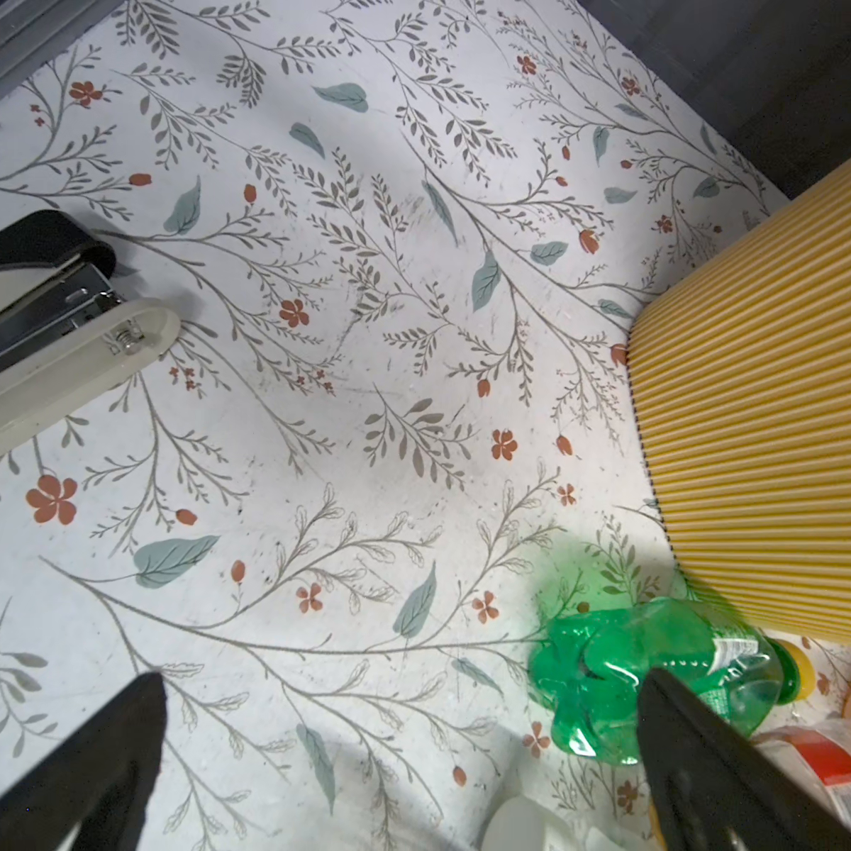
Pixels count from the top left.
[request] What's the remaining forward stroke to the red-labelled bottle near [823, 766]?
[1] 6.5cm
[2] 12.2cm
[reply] [1] 6.5cm
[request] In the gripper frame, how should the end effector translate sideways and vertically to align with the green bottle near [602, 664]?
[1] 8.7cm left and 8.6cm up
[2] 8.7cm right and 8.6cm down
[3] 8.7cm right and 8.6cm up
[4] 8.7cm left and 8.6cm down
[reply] [2] 8.7cm right and 8.6cm down
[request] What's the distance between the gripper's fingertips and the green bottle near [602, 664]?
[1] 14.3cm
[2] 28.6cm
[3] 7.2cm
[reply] [1] 14.3cm
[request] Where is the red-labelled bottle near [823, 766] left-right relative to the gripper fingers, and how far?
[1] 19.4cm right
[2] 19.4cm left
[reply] [1] 19.4cm right
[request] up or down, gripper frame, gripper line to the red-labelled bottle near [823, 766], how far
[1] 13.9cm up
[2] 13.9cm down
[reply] [2] 13.9cm down
